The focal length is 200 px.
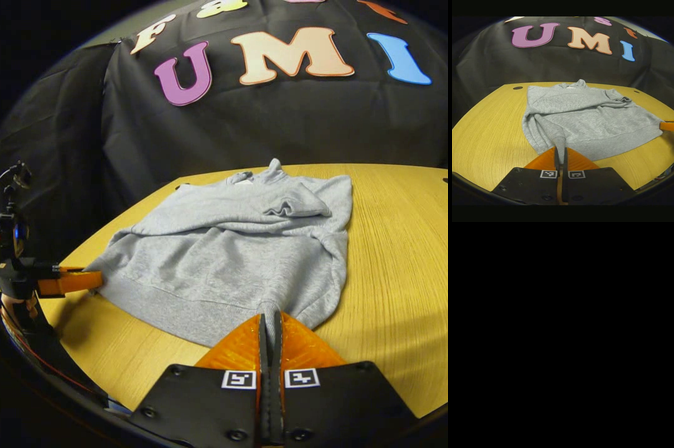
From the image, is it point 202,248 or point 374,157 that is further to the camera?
point 374,157

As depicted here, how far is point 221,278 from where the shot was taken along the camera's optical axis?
9.02 inches

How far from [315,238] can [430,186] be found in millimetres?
384

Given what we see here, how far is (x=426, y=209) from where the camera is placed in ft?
0.720

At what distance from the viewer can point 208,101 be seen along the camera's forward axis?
0.592 metres

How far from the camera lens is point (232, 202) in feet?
1.288

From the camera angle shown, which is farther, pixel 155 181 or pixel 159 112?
pixel 155 181

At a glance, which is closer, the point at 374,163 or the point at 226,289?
the point at 226,289

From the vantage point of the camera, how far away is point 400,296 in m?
0.132

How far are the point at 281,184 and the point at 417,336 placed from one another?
404mm

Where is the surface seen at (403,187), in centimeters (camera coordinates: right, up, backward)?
(39.2, 10.1, -30.5)

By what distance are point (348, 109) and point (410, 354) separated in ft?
2.139

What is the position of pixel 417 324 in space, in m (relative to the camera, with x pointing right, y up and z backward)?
(0.175, -0.112, -0.094)

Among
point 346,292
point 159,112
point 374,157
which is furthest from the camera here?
point 159,112

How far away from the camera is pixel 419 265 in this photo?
0.485 ft

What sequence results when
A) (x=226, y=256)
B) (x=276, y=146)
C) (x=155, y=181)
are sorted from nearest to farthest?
1. (x=226, y=256)
2. (x=276, y=146)
3. (x=155, y=181)

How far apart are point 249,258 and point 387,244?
194 mm

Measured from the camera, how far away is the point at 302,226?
27.1 centimetres

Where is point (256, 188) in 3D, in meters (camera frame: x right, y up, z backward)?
(0.072, 0.092, -0.441)

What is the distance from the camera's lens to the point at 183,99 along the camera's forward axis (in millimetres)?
620

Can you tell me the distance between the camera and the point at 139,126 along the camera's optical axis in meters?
0.782

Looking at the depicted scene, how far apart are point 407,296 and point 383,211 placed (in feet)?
0.644

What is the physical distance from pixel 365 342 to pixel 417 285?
3.97 inches
